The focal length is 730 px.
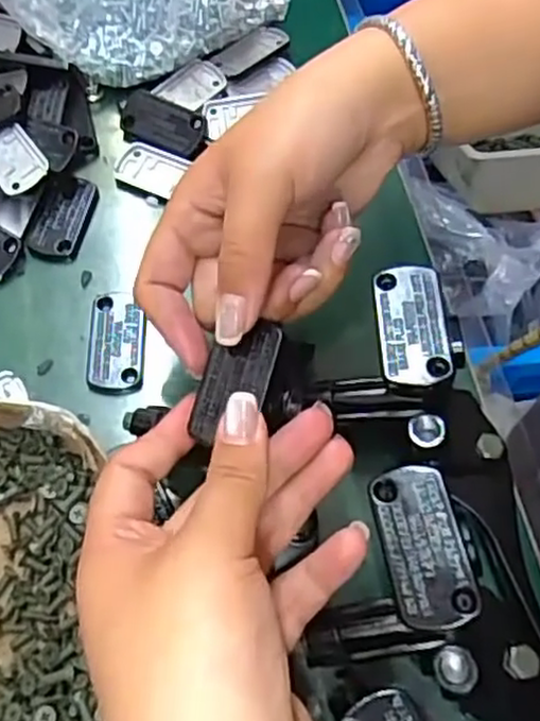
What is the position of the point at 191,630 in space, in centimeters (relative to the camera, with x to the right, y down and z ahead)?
(-2.2, 7.0, 20.7)

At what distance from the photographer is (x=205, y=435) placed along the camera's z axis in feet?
0.904

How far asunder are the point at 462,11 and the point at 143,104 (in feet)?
0.621

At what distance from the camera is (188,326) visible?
0.964 ft

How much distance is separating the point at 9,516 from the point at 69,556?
0.034m

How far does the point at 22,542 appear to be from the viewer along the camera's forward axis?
0.323 m

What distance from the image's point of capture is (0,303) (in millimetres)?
371

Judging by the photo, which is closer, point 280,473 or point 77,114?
point 280,473

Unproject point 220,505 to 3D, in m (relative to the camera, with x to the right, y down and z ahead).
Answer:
(-0.016, 0.044, 0.240)

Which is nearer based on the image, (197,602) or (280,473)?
(197,602)

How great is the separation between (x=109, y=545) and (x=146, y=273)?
0.108 meters

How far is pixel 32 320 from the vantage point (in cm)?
37.0

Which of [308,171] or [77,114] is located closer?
[308,171]

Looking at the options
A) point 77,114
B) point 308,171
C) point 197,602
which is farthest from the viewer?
point 77,114

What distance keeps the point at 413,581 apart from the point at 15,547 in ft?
0.543

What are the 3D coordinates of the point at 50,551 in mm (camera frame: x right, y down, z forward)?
(-94, 79, 318)

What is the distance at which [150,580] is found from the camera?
22.1 cm

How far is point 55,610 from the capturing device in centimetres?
31.3

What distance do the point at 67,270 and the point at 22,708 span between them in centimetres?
19.8

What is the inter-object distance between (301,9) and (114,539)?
1.176 ft

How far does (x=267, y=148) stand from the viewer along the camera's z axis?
26.7cm

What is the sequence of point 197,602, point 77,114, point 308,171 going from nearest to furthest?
1. point 197,602
2. point 308,171
3. point 77,114

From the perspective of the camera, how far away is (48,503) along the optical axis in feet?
1.058
